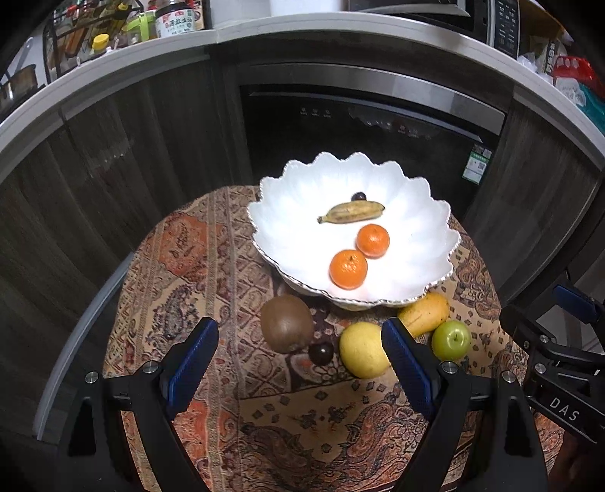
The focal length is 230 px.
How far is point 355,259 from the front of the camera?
0.876ft

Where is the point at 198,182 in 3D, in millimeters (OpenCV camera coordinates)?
(-258, -191, 535)

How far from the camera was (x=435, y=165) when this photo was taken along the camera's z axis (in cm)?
40.7

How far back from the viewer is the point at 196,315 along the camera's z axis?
0.271 meters

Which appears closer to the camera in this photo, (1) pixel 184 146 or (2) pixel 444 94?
(2) pixel 444 94

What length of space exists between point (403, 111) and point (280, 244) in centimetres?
35.8

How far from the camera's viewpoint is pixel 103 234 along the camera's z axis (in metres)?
0.326

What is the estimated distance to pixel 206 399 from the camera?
0.204m

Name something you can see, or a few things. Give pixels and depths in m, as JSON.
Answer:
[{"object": "dark plum", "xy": [320, 353], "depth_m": 0.223}, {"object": "green apple", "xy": [450, 339], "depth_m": 0.201}, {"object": "small dark fruit", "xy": [358, 196], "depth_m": 0.361}, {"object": "dark oven door", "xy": [359, 132], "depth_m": 0.436}, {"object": "mango", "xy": [425, 313], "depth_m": 0.232}, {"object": "white scalloped bowl", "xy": [287, 211], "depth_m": 0.349}]

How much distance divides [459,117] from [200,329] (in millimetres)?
507

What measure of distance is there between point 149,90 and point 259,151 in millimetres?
347

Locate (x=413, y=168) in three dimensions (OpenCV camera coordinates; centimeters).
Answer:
(25.0, -19.4, 43.9)

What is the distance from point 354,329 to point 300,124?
46.4cm

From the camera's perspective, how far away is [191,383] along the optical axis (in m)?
0.075

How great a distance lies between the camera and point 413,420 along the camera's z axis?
18.2cm

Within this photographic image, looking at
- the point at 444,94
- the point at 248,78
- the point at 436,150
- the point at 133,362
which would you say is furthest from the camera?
the point at 248,78

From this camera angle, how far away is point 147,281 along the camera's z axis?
11.91 inches
